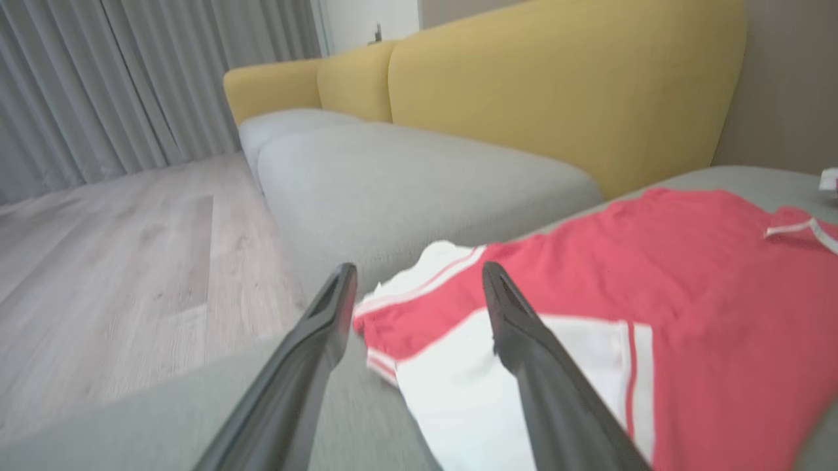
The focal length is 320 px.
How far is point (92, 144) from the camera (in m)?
2.44
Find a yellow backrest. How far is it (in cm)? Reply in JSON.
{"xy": [589, 82], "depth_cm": 61.7}
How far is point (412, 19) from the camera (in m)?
1.57
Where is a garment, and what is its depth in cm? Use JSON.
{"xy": [685, 303], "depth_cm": 21.5}
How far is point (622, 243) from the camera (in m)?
0.30
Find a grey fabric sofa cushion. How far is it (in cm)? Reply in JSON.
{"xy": [380, 188], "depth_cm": 56.4}
